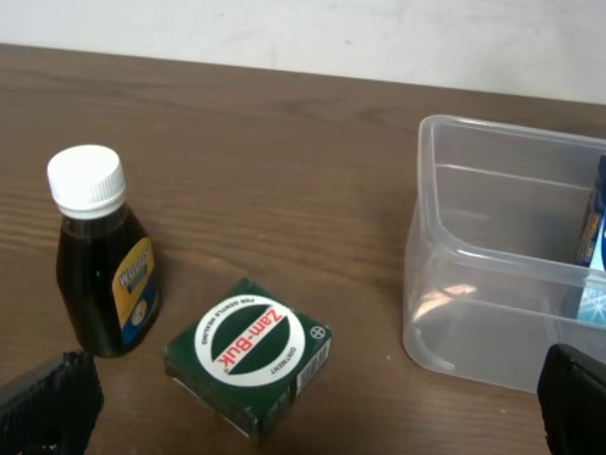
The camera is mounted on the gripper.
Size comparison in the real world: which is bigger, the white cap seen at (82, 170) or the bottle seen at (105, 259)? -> the bottle
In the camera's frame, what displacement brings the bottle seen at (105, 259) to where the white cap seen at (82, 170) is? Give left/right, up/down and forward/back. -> left by 0.1 in / up by 1.6 in / back by 0.6 in
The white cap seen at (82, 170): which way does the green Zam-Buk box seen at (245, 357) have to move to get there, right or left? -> left
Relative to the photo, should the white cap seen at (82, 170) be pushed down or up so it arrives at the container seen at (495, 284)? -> down
